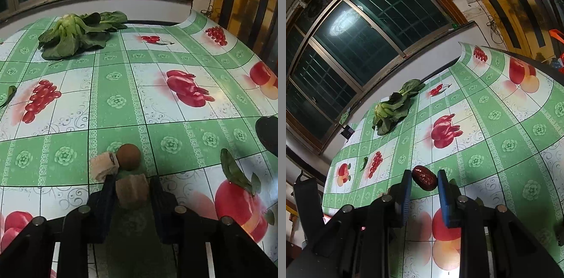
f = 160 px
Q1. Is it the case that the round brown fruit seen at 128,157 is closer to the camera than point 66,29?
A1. yes

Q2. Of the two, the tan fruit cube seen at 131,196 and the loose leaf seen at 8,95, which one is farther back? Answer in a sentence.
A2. The farther one is the loose leaf.

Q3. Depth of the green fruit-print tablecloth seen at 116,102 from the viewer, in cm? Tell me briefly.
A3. Roughly 17.9 centimetres from the viewpoint.

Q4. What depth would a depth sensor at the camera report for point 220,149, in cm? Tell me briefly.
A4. Depth: 15.1 centimetres.

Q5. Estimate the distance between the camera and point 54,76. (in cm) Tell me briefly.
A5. About 21.1 centimetres.

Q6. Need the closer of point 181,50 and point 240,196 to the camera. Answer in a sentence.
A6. Point 240,196 is closer.

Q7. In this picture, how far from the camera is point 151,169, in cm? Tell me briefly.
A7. About 13.5 centimetres from the camera.

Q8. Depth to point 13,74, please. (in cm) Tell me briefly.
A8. Around 20.5 centimetres.

